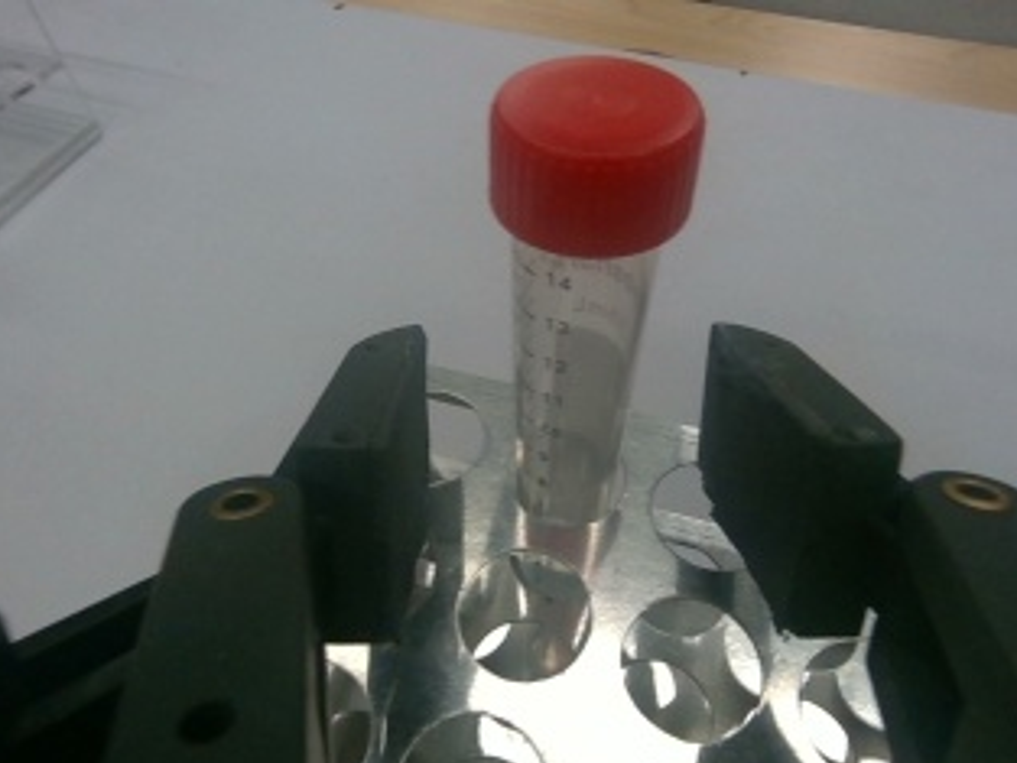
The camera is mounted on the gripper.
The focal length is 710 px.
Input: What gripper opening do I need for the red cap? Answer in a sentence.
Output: To grasp the red cap, the gripper must open about 2.0 centimeters.
